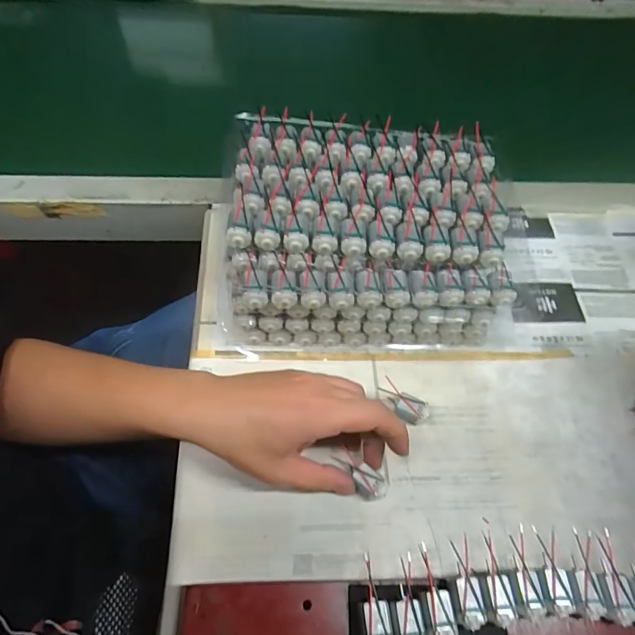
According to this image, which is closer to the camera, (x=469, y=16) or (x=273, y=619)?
(x=273, y=619)

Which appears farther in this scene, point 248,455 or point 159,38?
point 159,38

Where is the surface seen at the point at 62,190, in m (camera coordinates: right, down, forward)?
(-0.272, -0.133, 0.460)

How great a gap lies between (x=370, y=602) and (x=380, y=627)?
1.4cm

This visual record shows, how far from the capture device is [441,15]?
74.3 cm

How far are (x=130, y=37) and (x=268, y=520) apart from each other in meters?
0.803

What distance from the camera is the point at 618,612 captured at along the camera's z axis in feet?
0.854

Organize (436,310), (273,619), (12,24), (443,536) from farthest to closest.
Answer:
(12,24) > (436,310) > (443,536) > (273,619)

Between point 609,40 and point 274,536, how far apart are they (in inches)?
36.44

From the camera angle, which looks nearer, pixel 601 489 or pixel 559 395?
pixel 601 489

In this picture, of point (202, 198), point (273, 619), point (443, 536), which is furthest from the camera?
point (202, 198)

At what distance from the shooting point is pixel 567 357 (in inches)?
15.90

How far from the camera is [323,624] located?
0.828 feet

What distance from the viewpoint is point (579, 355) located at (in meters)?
0.408

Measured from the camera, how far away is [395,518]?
1.031 feet

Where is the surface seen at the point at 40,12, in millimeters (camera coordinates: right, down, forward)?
(-438, -478, 702)

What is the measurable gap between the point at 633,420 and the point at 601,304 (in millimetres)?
123

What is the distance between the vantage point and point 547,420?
36.8 cm

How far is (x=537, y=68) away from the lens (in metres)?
0.785

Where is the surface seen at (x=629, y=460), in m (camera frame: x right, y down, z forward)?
(0.257, 0.120, 0.355)

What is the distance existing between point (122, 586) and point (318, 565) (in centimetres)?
16.9

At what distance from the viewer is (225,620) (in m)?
0.247
